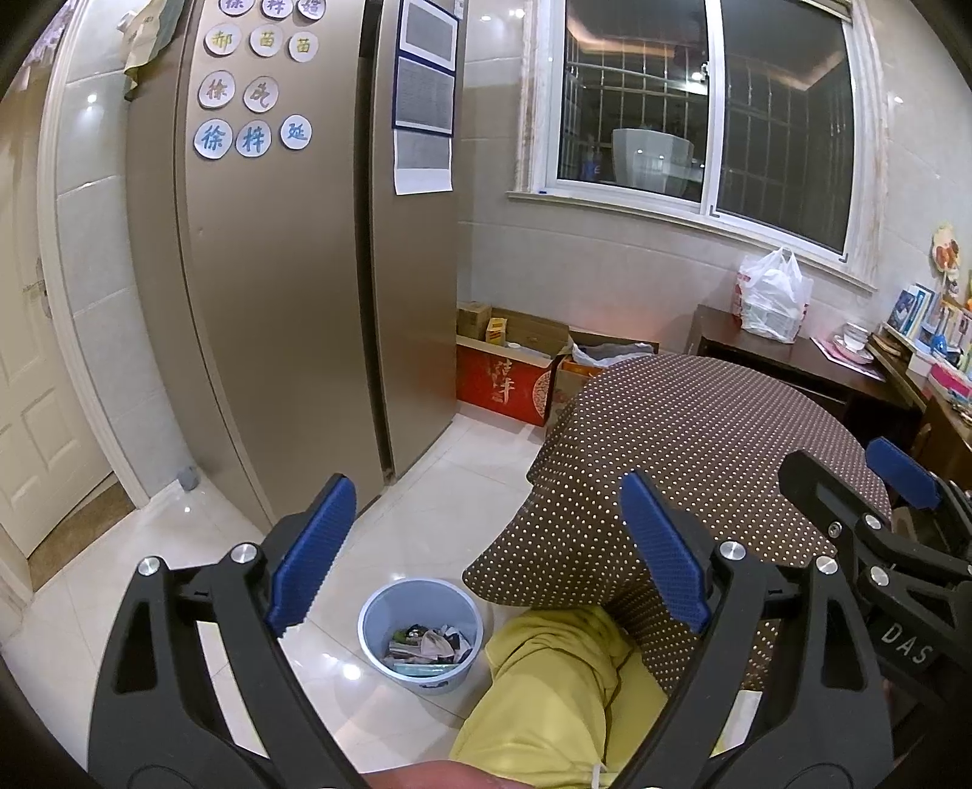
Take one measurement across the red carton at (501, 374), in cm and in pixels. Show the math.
Actual size ~ 46.0 cm
Opposite edges: (490, 409), (523, 313)
Apparent size = sqrt((523 - 490)**2 + (409 - 313)**2) = 102 px
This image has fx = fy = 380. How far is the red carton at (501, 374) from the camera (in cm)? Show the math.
Depth = focal length * actual size / apparent size = 380 * 46.0 / 102 = 171.4 cm
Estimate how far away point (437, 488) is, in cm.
127.5
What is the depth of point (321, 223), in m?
0.718
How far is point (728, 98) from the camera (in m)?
0.949
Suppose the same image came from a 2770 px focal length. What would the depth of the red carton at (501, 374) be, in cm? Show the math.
Depth = focal length * actual size / apparent size = 2770 * 46.0 / 102 = 1249.2 cm
